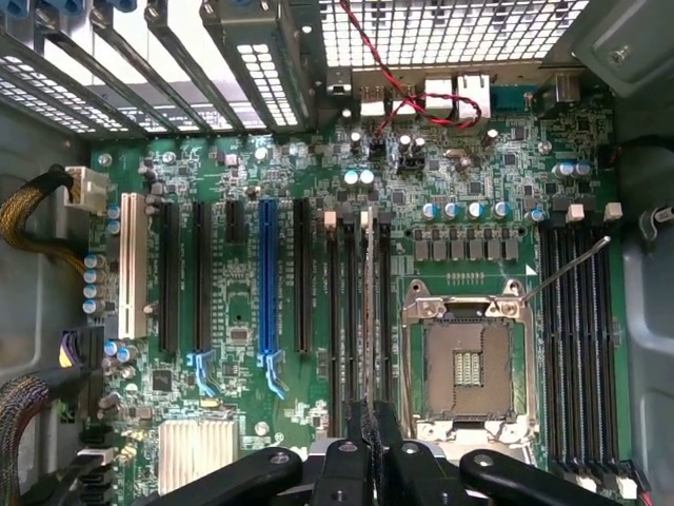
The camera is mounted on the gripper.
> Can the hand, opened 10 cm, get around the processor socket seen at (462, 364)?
Yes.
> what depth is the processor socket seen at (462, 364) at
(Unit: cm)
Roughly 24 cm.
